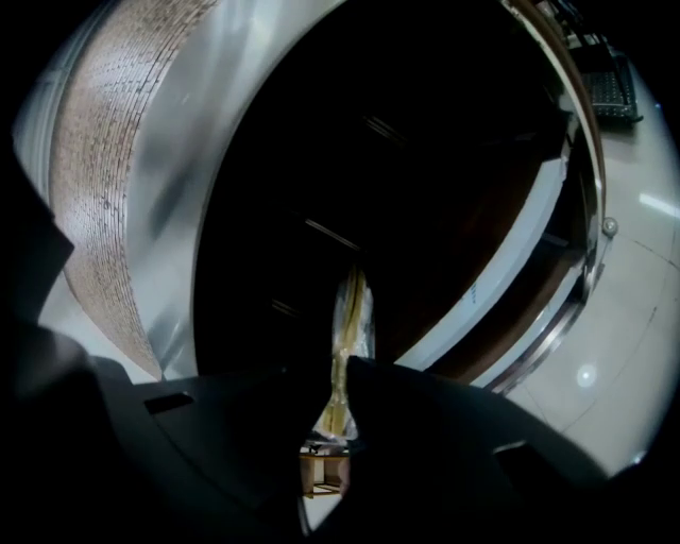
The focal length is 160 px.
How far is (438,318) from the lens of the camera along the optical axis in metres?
0.168

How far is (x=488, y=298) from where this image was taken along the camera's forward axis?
13.3 centimetres

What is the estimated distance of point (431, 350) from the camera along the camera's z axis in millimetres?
162

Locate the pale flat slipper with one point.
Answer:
(349, 319)

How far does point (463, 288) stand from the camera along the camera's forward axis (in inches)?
6.08

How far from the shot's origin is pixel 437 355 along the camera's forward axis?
160 millimetres

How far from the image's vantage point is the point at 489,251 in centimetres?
14.1

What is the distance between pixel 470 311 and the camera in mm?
143
